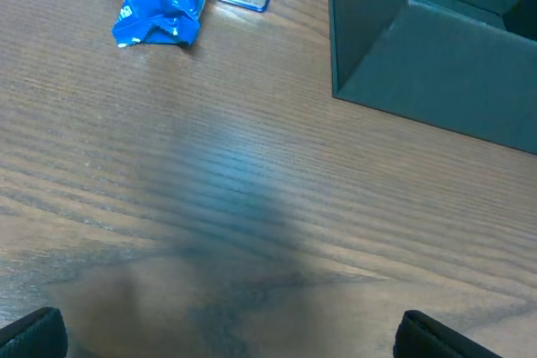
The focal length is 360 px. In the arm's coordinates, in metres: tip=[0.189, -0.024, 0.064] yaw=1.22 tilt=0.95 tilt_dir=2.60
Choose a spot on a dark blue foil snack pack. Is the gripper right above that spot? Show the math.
Dark blue foil snack pack: pixel (154, 21)
Where the gripper would land: (180, 350)
Gap right in the image ≈ -0.032 m
Gap up in the image ≈ 0.192 m
Image right, in the arm's axes = (cos(yaw), sin(yaw)) = (cos(1.22), sin(1.22)) = (0.344, 0.939)
Image up, in the arm's axes = (-sin(yaw), cos(yaw)) = (-0.939, 0.344)
Move = gap right × image right + gap up × image up = -0.032 × (0.344, 0.939) + 0.192 × (-0.939, 0.344) = (-0.191, 0.036) m
Goal = tip + move = (0.189, -0.024) + (-0.191, 0.036) = (-0.002, 0.012) m
Distance to move = √((-0.191)² + 0.036²) = 0.194 m
Lined up (within 0.02 m)? 0.194 ≥ 0.02, so no
